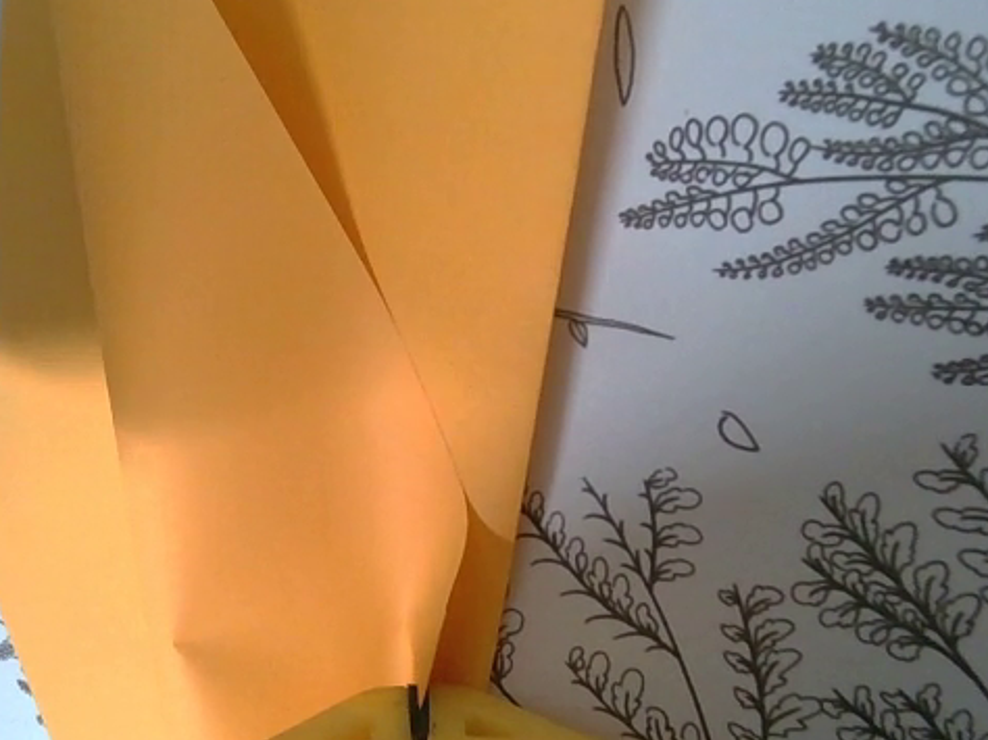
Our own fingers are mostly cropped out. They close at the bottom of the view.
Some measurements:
Seen from the wrist camera, the orange paper located at x=326, y=111 sits off the gripper axis vertically, at 65 mm up.
Lining my fingers up with the orange paper located at x=326, y=111 takes a sideways move of 10 mm to the left.
Looking down the gripper's axis, the fingertips are behind the orange paper located at x=326, y=111 by 25 mm.
